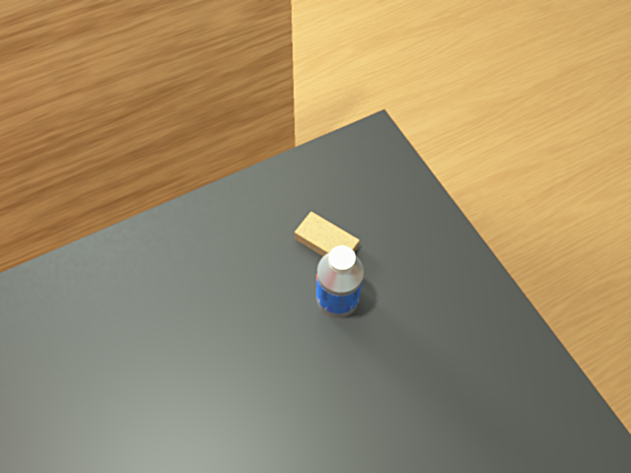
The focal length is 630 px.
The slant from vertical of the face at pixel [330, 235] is 90 degrees.
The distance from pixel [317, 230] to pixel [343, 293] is 5 inches.
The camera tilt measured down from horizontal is 61 degrees.
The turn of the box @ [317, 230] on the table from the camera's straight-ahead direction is 57 degrees.
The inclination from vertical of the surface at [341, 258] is 90 degrees.
